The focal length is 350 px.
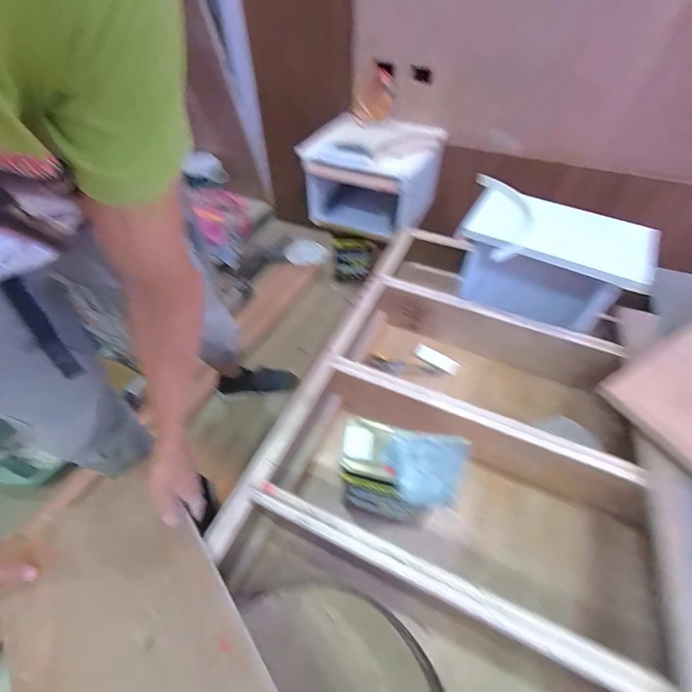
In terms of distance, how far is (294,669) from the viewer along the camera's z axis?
563mm

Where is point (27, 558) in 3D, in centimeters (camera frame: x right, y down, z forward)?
(-47.4, 31.6, 51.7)

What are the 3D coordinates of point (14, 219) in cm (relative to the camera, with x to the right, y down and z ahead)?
(-22.9, -8.8, 24.0)

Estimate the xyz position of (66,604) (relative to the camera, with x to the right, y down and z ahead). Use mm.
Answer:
(-394, 363, 489)

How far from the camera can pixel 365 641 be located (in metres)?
0.588

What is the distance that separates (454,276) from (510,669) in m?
0.911

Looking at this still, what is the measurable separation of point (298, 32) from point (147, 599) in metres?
1.718

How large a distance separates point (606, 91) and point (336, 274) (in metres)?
1.160

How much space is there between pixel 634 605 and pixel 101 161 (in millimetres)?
937

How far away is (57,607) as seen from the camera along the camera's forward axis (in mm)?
486

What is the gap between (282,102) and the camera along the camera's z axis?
1514mm

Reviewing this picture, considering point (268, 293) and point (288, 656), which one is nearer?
point (288, 656)

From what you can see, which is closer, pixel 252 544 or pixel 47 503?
pixel 252 544

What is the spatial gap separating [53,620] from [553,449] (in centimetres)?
82.4

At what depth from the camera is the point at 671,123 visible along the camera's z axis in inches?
44.37

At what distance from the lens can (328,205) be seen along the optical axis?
1.272 meters

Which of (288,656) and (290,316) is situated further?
(290,316)

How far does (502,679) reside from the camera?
55.0cm

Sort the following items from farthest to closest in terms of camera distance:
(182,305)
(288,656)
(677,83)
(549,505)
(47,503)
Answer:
1. (677,83)
2. (47,503)
3. (549,505)
4. (288,656)
5. (182,305)

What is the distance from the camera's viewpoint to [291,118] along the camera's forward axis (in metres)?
1.535

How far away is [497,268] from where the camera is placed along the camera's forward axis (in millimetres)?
998

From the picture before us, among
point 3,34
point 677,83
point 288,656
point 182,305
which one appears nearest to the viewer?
point 3,34

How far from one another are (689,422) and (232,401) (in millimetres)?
1123
